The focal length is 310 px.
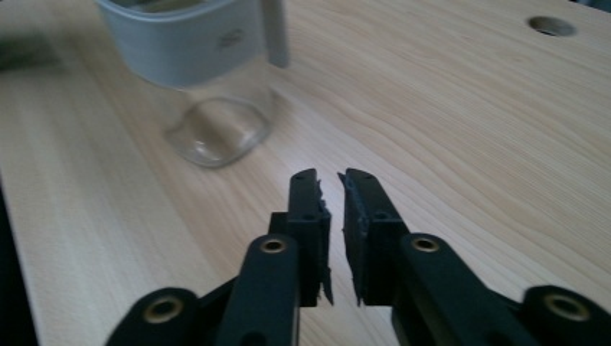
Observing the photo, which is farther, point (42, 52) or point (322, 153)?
point (42, 52)

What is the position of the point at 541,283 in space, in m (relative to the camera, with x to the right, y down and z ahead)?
(0.128, 0.060, 0.168)

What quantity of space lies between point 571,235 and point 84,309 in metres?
0.28

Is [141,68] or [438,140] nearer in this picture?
[141,68]

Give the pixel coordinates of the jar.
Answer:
[209, 87]

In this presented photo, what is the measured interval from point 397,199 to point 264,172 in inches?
3.56

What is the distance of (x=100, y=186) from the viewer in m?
0.21

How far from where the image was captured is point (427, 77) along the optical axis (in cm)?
29.0

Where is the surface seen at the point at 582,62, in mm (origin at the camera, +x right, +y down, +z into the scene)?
(272, -108, 305)

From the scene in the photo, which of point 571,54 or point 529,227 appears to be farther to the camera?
point 571,54

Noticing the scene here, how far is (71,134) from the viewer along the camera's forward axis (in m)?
0.24

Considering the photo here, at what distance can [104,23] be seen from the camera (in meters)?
0.36

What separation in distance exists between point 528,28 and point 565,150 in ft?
0.65

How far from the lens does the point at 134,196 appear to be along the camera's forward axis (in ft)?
0.67

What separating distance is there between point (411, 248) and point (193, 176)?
177 millimetres

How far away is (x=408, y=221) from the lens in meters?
0.19

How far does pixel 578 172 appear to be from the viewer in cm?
21.7

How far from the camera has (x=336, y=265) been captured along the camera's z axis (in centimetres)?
17.5
